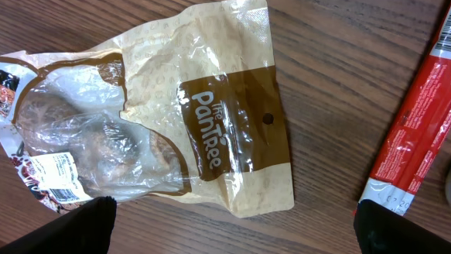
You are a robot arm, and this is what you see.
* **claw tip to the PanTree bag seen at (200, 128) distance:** 7.7 centimeters
